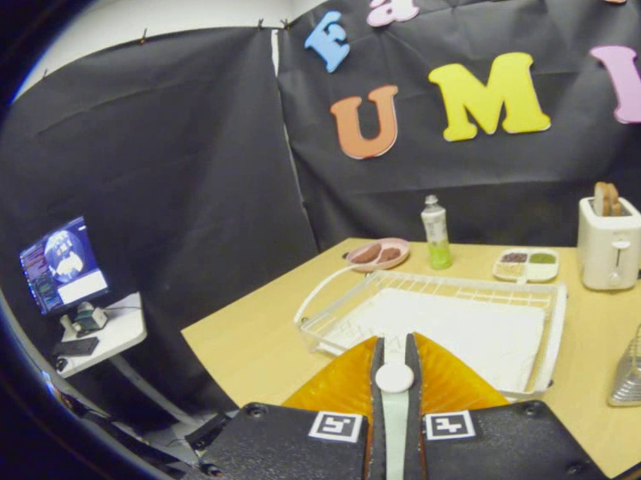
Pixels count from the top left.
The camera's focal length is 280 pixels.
### Tell me how far into the scene the spot at pixel (463,404) sits, measured from the camera. In inches, please.
~2.7 inches

### Tell me how far into the scene the spot at pixel (313,359) sits, measured from the camera. In inches, please.
~17.1 inches

### Tell me how far into the scene the spot at pixel (291,217) sits, measured from the camera. In inches, please.
~47.3 inches

